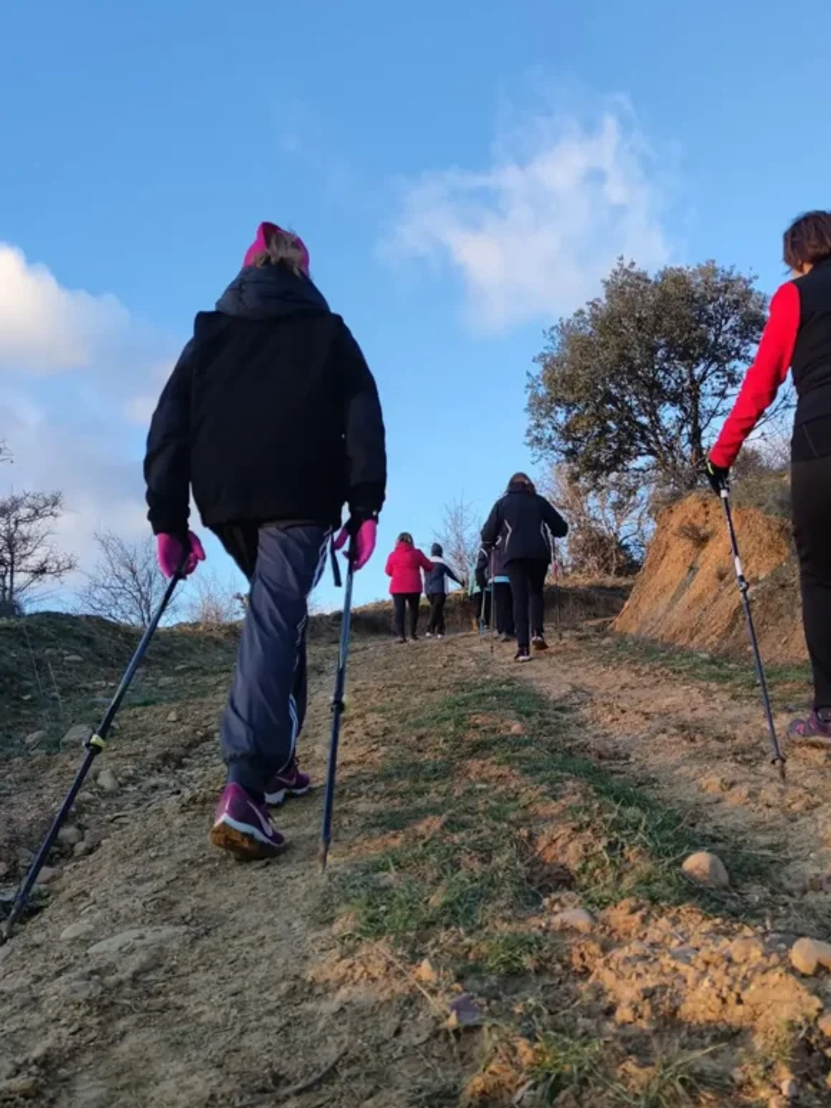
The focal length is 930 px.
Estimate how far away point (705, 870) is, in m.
2.529
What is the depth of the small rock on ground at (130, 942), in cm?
250.2
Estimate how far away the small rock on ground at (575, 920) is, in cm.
222.1
